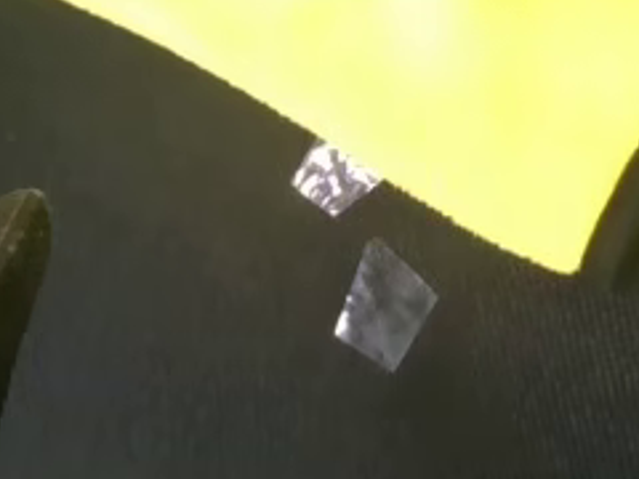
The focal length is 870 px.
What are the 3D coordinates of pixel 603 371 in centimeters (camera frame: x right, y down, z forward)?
(6.3, 2.9, 19.2)

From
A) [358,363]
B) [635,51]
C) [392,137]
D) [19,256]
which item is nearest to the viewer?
[19,256]

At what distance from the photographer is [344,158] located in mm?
202

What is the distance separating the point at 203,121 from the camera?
21.3 centimetres

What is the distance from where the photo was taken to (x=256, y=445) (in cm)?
22.6

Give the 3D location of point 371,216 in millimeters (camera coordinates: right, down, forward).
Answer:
(12, -5, 203)

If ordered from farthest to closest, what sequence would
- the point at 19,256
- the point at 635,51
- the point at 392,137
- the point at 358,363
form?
the point at 358,363, the point at 392,137, the point at 635,51, the point at 19,256

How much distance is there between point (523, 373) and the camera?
0.650ft

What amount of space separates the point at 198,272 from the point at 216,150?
1.27 inches

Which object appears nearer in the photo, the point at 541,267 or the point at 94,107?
the point at 541,267

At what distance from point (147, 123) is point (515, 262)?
0.097 m

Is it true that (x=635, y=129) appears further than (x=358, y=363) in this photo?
No

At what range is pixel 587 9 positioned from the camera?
0.170 metres

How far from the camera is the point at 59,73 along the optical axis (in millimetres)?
225

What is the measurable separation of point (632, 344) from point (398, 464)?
2.50 inches

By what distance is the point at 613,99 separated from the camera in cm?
17.2

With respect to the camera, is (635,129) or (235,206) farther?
(235,206)

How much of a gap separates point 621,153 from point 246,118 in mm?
86

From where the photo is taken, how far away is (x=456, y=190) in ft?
0.613

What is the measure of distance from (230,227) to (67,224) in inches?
1.94

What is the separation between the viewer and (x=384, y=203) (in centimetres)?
20.1

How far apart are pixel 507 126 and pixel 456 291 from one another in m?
0.041

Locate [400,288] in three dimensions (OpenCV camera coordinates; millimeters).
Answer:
(19, 12, 204)
